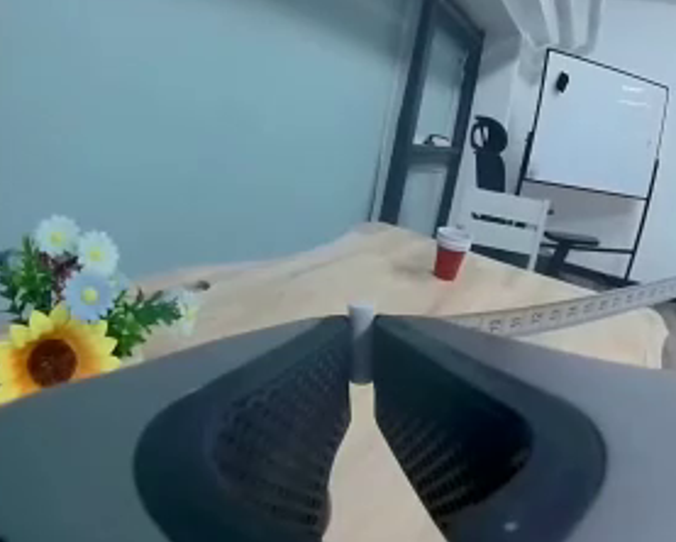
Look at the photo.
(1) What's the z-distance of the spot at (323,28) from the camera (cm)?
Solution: Around 102.1 cm
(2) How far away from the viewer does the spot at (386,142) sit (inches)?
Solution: Around 64.4 in
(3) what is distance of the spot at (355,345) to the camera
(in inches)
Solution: Around 4.8 in
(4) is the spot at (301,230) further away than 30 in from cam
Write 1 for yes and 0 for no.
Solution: 1
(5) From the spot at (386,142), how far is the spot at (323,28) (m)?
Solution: Around 0.705 m
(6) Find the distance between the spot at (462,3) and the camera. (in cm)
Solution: Around 155.1 cm
